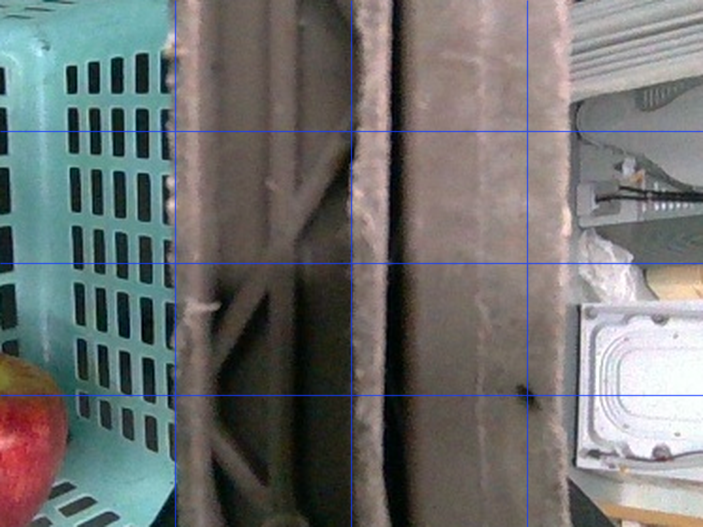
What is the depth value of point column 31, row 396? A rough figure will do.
around 28 centimeters
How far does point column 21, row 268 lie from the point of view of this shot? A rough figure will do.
around 33 centimeters
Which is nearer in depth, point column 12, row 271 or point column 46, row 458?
point column 46, row 458
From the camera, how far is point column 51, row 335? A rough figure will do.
around 35 centimeters
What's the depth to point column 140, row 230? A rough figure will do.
around 31 centimeters
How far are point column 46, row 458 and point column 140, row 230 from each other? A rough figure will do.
around 10 centimeters
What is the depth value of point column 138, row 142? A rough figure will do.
around 30 centimeters
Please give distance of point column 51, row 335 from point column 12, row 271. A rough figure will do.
around 4 centimeters
